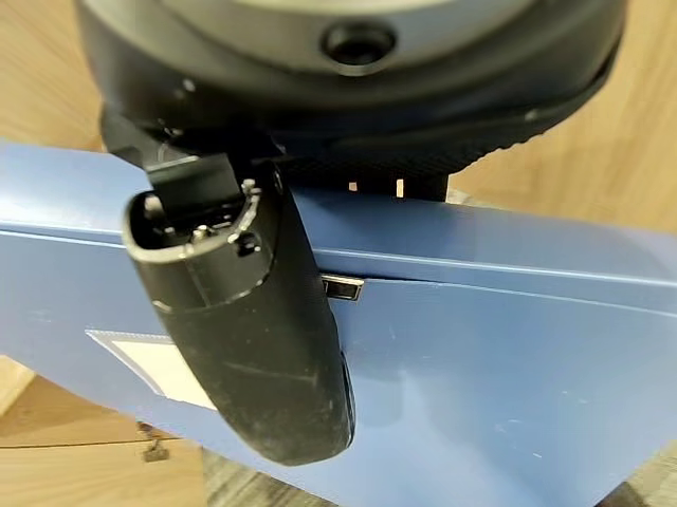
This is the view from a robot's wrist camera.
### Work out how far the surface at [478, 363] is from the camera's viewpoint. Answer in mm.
The depth is 99 mm.

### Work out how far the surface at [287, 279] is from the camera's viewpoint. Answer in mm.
The depth is 63 mm.

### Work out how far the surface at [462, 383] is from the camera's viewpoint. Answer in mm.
The depth is 107 mm.

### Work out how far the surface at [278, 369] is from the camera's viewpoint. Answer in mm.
The depth is 71 mm.

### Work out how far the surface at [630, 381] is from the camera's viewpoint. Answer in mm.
The depth is 95 mm.

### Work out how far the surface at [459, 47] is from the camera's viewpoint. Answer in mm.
The depth is 41 mm.

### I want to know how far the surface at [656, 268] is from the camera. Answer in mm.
75 mm, roughly.

